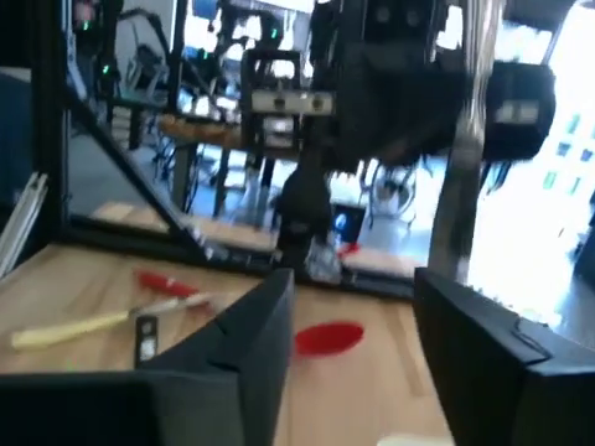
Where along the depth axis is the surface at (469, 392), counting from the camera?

7.6 cm

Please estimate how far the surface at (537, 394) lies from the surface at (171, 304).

51.7 cm

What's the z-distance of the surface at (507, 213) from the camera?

406.1 cm

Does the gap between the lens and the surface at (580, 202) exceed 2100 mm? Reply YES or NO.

YES

